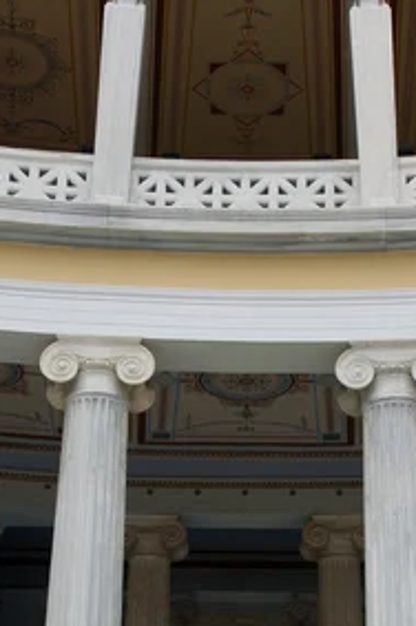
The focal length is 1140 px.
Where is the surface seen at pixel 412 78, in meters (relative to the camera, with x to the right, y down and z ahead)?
(2.07, -2.35, 11.83)

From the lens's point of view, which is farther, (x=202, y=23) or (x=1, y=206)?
(x=202, y=23)

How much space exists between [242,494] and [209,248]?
14.1ft

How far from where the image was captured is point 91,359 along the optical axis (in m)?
8.27

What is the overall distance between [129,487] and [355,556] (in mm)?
2542

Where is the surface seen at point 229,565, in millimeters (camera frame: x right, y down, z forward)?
(261, 3177, 14189)

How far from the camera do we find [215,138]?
1249 centimetres

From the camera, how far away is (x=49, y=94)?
1209 centimetres

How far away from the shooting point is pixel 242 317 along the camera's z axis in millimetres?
8541

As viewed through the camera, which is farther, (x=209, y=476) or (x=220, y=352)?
(x=209, y=476)

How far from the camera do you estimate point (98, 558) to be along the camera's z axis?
25.2ft

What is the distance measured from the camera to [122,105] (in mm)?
9379

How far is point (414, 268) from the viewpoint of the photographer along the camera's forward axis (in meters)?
8.60

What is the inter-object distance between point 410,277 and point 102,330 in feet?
7.61

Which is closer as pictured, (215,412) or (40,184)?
(40,184)

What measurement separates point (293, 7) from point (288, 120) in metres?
1.37

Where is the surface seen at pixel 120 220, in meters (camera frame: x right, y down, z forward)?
(-0.65, -0.68, 8.70)

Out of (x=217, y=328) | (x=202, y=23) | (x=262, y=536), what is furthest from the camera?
(x=262, y=536)

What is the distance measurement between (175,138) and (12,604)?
6.67 meters

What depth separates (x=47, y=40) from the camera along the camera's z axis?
11.6 metres

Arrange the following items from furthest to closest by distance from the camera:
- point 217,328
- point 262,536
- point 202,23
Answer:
point 262,536, point 202,23, point 217,328

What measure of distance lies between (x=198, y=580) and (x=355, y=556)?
2.83 meters

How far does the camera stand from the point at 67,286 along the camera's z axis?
28.1ft
